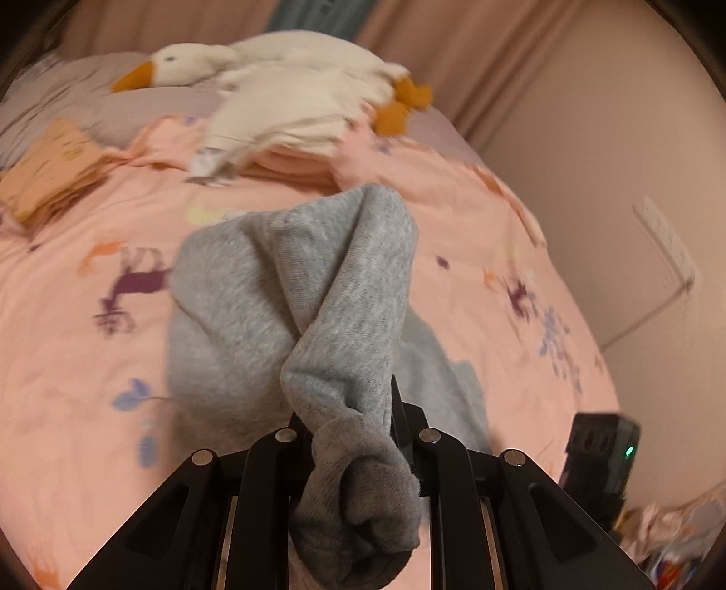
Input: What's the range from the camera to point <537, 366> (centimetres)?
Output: Approx. 39.1 centimetres.
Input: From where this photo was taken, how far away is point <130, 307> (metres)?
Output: Approx. 0.195 metres.
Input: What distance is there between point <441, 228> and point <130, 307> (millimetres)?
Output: Approx. 497 millimetres.
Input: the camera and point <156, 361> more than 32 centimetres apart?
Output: Nope.
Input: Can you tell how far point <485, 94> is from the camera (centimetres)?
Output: Approx. 100.5 centimetres.
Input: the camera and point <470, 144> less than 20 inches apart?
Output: Nope.
